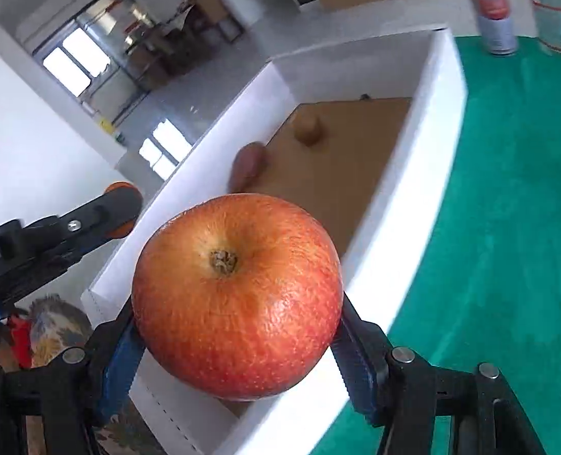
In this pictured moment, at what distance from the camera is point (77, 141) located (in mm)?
1469

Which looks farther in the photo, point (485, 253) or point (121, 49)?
point (121, 49)

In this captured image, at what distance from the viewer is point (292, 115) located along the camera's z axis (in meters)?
0.515

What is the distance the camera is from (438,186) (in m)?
0.269

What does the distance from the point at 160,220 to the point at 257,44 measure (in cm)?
304.1

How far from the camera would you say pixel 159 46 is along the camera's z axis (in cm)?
372.6

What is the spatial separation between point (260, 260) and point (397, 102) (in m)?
0.397

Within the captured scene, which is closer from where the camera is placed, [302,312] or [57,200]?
[302,312]

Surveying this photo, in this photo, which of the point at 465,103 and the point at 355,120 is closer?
the point at 465,103

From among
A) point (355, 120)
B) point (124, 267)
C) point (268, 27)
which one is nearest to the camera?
point (124, 267)

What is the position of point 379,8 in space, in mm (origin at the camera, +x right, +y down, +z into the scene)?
(833, -1657, 1913)

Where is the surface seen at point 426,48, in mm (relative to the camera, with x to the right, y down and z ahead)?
(190, -215, 315)

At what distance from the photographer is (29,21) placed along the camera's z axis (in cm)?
280.7

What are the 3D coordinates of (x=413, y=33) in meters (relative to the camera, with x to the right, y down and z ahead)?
(0.174, -0.231, 0.308)

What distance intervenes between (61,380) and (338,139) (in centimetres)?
40.9

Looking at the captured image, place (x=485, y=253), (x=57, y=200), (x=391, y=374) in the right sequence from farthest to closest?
1. (x=57, y=200)
2. (x=485, y=253)
3. (x=391, y=374)

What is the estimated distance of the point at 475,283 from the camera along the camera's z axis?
0.220 metres

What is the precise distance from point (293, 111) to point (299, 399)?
46.9cm

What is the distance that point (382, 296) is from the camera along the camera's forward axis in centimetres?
21.7

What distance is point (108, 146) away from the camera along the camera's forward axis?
8.876 ft

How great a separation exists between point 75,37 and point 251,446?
5.530 m

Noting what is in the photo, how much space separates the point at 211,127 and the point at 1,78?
1.628m

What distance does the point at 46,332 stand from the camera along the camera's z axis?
940mm
